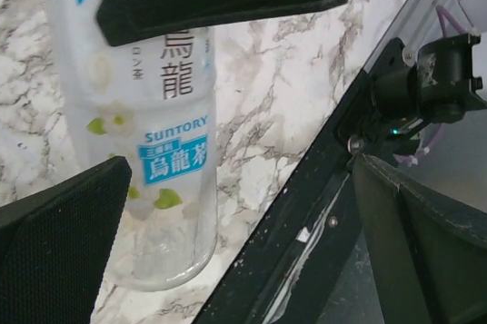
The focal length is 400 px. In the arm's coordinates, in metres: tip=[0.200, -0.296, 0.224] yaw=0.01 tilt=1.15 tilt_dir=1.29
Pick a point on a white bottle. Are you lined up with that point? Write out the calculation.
White bottle: pixel (139, 100)
Spot straight below the gripper: (204, 167)
Error right in the image ≈ -0.036 m
Error up in the image ≈ 0.022 m
Image right, in the arm's axes = (cos(yaw), sin(yaw)) = (cos(0.01), sin(0.01)) = (1.000, 0.010)
Image up, in the arm's axes = (-sin(yaw), cos(yaw)) = (-0.010, 1.000)
Move = error right × image right + error up × image up = -0.036 × (1.000, 0.010) + 0.022 × (-0.010, 1.000) = (-0.036, 0.022) m
Target = tip + move = (0.200, -0.296) + (-0.036, 0.022) = (0.164, -0.274) m
Distance to move = √((-0.036)² + 0.022²) = 0.042 m
Lined up (within 0.02 m)? 0.042 ≥ 0.02, so no
